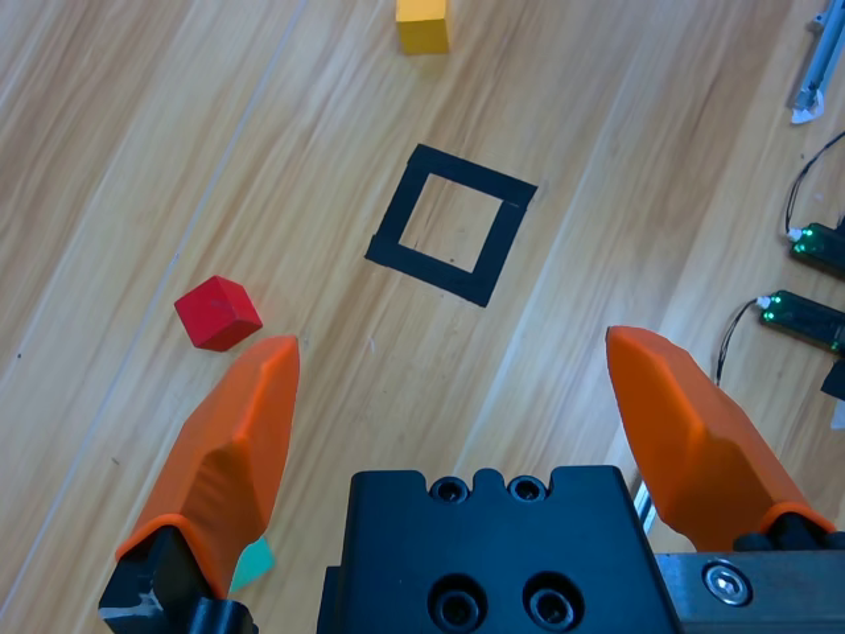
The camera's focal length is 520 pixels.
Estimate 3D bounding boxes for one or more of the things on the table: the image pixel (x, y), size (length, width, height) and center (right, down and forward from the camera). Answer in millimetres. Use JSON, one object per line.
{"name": "red cube", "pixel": [219, 313], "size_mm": [48, 44, 42], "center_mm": [-151, 0, 398]}

